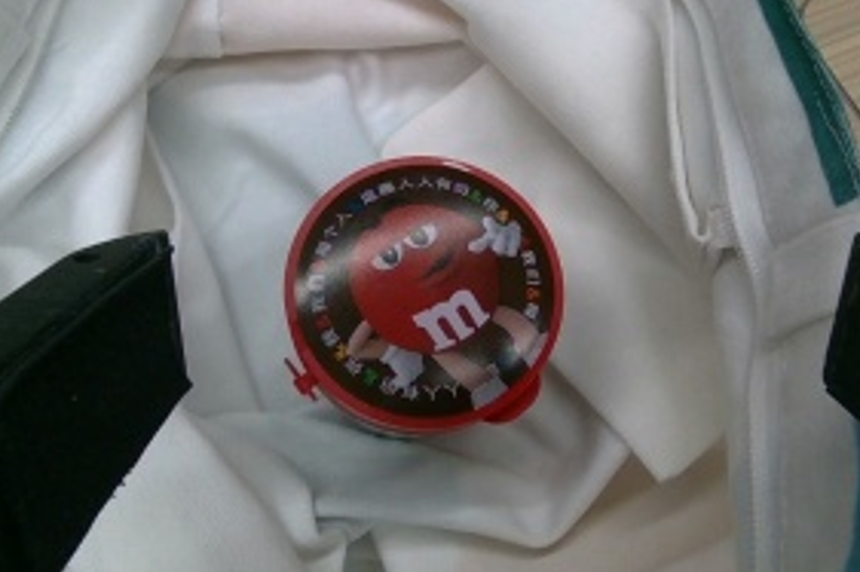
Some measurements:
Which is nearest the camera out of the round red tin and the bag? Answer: The round red tin.
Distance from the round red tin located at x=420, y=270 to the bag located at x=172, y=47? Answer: 5.6 inches.
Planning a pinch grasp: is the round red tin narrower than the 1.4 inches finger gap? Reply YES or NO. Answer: NO.
